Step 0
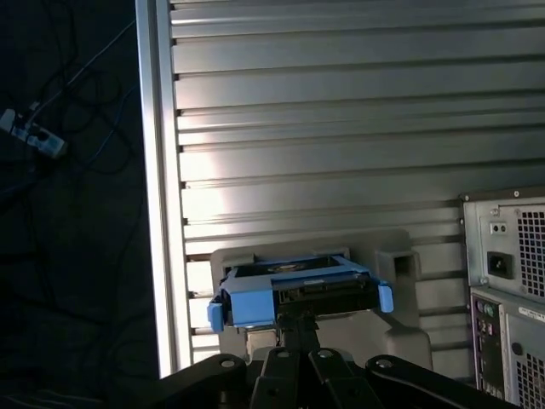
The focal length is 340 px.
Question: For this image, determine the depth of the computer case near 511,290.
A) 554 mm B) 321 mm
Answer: B) 321 mm

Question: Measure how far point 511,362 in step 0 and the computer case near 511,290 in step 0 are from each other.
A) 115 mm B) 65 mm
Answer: B) 65 mm

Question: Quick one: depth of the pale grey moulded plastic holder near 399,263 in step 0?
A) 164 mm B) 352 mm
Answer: B) 352 mm

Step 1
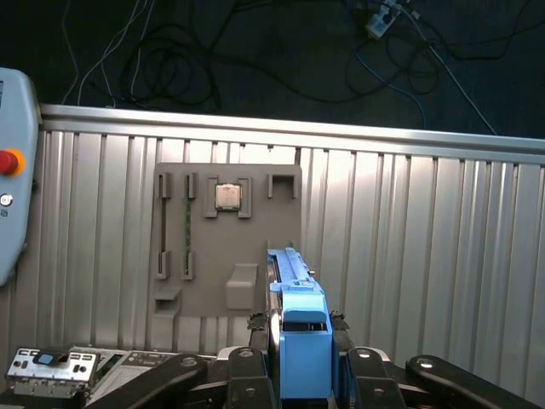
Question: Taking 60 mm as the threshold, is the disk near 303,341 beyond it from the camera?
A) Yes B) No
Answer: A) Yes

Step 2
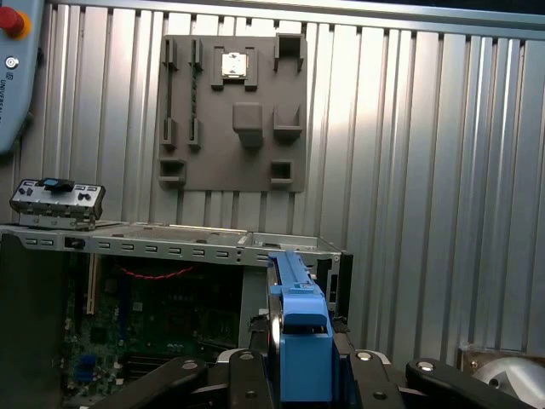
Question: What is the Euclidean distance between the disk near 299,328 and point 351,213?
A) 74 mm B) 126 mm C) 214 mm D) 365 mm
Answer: D) 365 mm

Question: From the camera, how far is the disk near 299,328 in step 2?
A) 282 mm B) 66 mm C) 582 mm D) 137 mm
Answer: D) 137 mm

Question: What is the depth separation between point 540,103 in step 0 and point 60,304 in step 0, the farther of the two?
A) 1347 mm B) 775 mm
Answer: B) 775 mm

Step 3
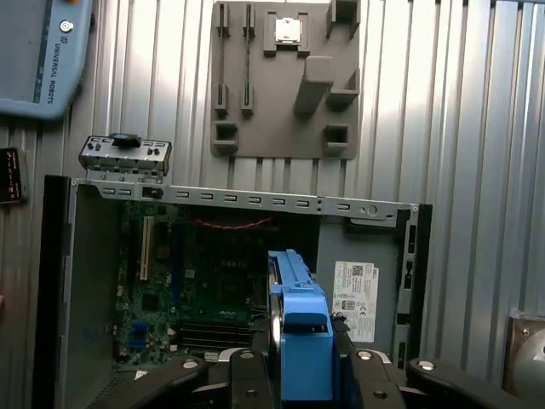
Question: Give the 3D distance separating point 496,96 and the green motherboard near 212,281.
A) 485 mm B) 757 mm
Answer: A) 485 mm

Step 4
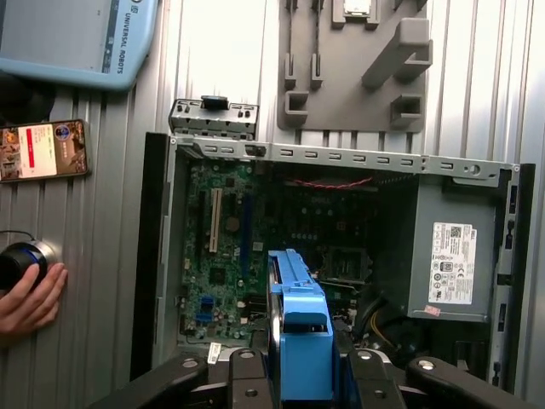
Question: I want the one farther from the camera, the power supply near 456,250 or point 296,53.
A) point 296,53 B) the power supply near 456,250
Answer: A) point 296,53

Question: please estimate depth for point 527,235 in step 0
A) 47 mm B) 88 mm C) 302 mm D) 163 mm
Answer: C) 302 mm

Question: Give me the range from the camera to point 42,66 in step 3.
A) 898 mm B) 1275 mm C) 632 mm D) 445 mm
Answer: D) 445 mm

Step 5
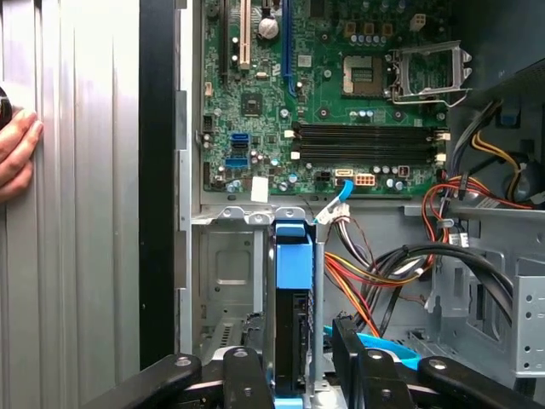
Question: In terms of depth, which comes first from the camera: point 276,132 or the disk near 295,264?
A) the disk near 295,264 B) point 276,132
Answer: A) the disk near 295,264

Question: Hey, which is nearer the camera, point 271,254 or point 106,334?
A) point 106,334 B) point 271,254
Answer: B) point 271,254

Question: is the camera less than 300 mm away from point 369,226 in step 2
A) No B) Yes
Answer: A) No

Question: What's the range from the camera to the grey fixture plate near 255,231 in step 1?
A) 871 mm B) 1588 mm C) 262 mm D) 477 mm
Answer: D) 477 mm

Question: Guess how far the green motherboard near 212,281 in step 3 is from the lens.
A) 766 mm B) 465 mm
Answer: B) 465 mm

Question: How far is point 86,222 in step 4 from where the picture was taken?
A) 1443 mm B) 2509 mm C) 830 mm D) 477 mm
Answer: D) 477 mm

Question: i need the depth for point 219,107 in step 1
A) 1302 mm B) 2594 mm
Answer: A) 1302 mm

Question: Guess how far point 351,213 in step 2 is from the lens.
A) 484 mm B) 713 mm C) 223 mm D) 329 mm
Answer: A) 484 mm

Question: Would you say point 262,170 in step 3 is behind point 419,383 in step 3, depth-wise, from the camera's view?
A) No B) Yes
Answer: B) Yes

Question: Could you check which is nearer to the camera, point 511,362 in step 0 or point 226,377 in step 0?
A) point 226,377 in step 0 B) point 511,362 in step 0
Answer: A) point 226,377 in step 0

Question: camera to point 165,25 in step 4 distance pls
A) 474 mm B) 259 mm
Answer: A) 474 mm

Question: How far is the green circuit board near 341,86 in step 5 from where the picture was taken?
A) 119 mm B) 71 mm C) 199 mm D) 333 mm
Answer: D) 333 mm

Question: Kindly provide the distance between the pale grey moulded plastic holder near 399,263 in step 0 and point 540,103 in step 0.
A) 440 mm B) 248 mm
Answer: B) 248 mm

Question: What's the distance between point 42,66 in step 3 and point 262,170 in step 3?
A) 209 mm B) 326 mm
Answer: B) 326 mm

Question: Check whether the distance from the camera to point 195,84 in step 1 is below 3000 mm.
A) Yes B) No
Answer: A) Yes

